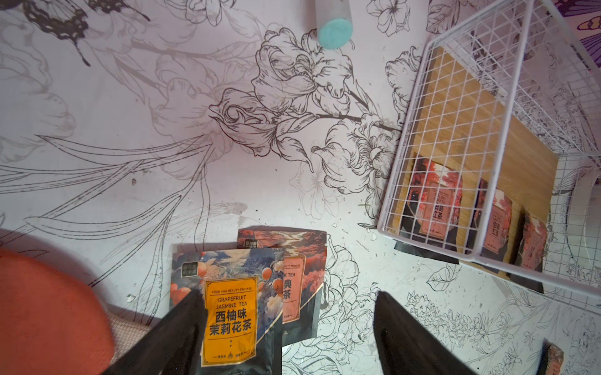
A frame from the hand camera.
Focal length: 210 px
Locate the desk with one point.
<130, 146>
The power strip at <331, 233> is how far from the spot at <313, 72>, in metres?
Power strip not found
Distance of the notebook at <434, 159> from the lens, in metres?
Notebook not visible
Which is nearest the camera out of the spot at <392, 108> and the orange bag at <230, 312>?
orange bag at <230, 312>
Tell me the distance between the camera and the spot at <273, 101>. Use metres.
0.168
